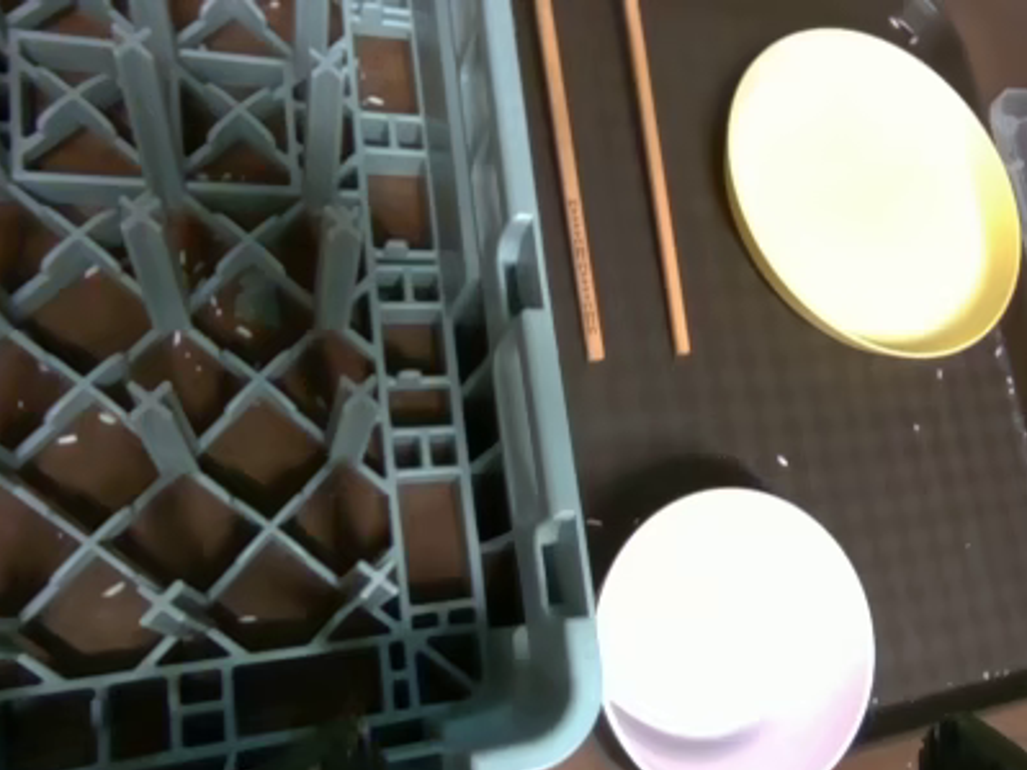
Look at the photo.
width of the yellow plate? Round it. -> Maybe 7 in.
